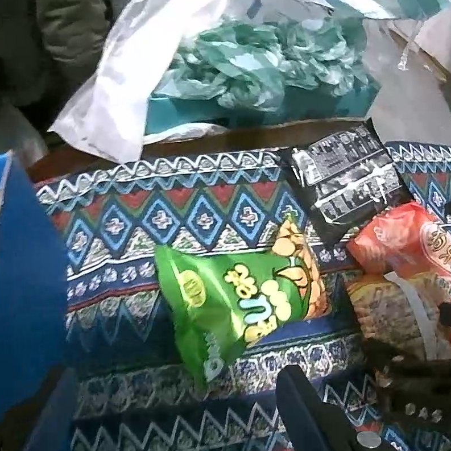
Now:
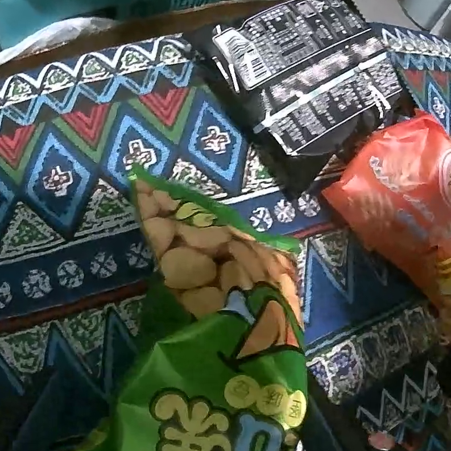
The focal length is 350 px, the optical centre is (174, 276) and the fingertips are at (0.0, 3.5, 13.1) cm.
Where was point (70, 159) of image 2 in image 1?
[212, 211]
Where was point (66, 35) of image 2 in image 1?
[195, 134]
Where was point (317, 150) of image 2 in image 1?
[344, 221]
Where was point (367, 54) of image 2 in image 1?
[379, 165]
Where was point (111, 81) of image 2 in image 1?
[236, 172]
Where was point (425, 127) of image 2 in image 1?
[412, 210]
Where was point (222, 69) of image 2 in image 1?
[296, 173]
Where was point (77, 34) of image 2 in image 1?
[202, 134]
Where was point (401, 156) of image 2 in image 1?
[395, 227]
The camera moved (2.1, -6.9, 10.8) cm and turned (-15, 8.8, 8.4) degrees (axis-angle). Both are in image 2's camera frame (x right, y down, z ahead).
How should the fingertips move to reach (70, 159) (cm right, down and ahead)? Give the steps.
In image 1: (212, 211)
Lens distortion: too large to triangulate
Depth by eye: about 13.6 cm
Right of the camera: about -4.3 cm
Down from the camera: about -4.9 cm
Offset = (right, down, depth) - fingertips = (-4.3, -4.9, 13.6) - (0.0, 3.5, 13.1) = (-4.3, -8.4, 0.5) cm
Between the fingers? no
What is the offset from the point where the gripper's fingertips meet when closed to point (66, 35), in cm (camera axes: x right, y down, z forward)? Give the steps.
In image 1: (195, 134)
Lens distortion: too large to triangulate
Depth by eye: about 21.0 cm
Right of the camera: about -8.2 cm
Down from the camera: about -18.4 cm
Offset = (right, down, depth) - fingertips = (-8.2, -18.4, 21.0) - (0.0, 3.5, 13.1) = (-8.2, -21.9, 7.9) cm
Between the fingers? no
